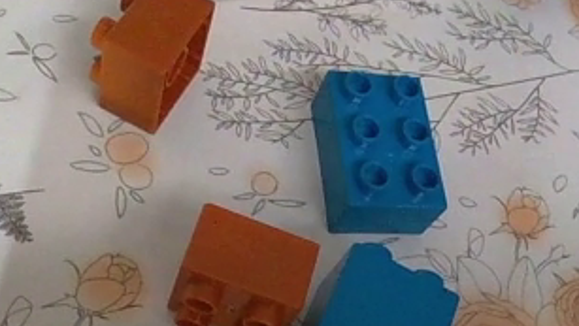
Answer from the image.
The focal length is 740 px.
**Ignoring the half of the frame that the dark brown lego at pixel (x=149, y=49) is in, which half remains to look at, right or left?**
right

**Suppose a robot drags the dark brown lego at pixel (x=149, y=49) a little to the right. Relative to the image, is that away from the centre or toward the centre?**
toward the centre

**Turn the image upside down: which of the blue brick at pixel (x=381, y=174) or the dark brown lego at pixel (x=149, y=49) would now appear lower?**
the dark brown lego

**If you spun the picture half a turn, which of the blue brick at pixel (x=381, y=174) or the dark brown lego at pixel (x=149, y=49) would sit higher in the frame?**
the blue brick

